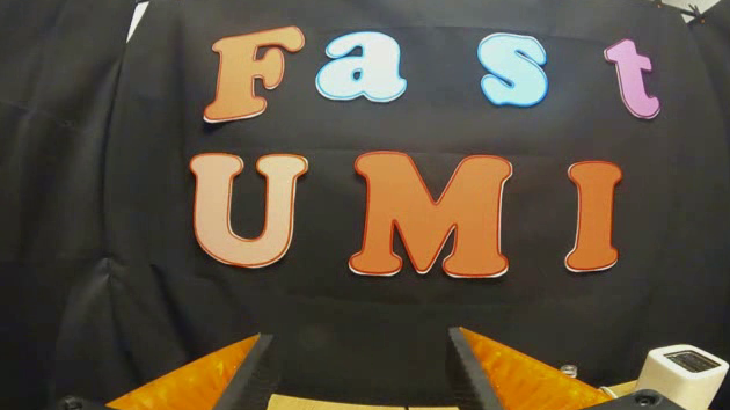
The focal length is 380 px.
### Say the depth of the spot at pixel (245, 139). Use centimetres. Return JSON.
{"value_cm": 78.6}

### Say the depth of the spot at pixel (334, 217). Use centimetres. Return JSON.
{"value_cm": 75.2}

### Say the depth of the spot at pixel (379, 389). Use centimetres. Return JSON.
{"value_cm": 71.9}

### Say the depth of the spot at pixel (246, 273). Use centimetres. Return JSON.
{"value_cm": 76.7}

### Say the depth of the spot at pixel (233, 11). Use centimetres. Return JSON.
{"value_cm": 84.0}

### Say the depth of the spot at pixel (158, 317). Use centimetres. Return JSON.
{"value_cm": 77.3}

